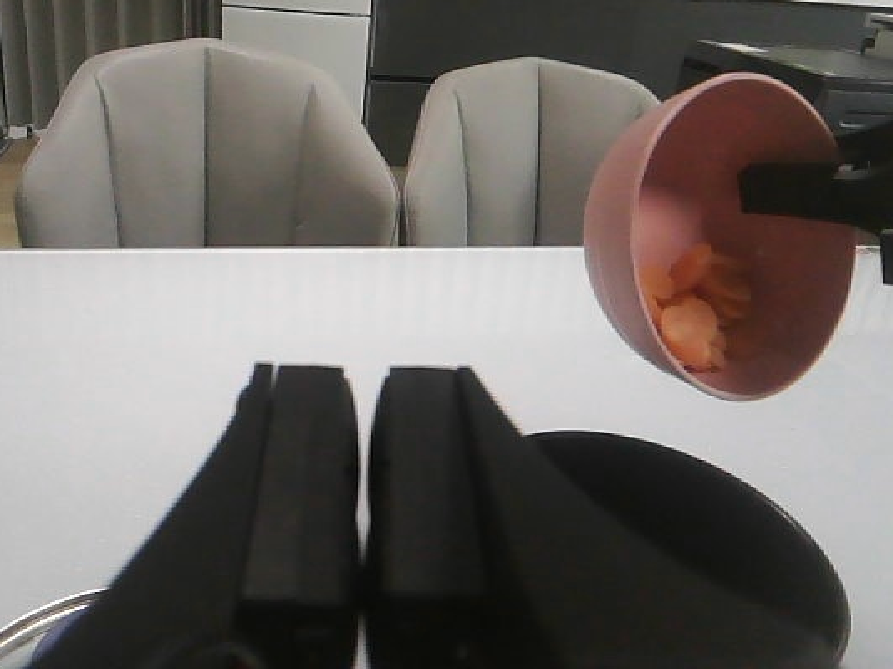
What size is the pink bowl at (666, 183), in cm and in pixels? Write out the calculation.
Physical size ≈ 13.0 cm
Edge pixels: (688, 88), (751, 398)
Size in pixels = √((751 − 688)² + (398 − 88)²) = 316 px
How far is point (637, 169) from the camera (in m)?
0.31
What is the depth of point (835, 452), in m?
0.62
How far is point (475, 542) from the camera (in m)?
0.09
